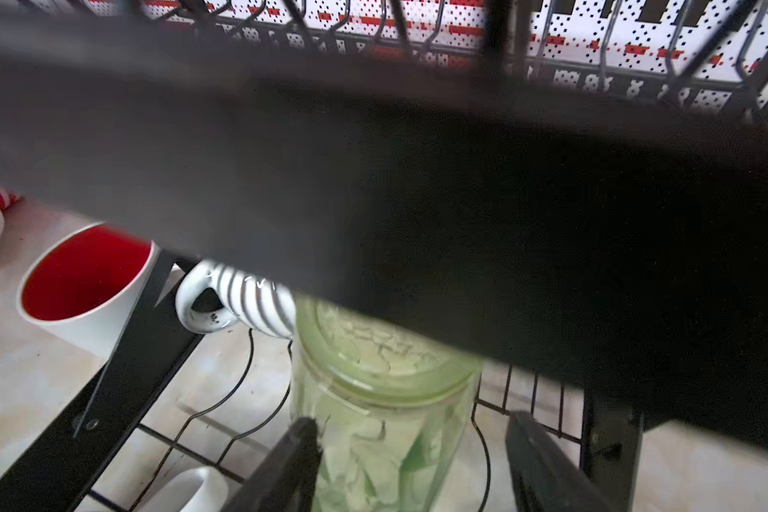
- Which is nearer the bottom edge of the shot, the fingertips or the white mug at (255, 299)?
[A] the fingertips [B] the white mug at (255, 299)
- A
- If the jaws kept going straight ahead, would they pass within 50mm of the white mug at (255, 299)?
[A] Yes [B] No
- B
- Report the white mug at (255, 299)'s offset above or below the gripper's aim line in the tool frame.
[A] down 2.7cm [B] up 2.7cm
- A
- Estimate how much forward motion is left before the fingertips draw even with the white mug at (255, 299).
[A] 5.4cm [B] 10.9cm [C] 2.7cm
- B
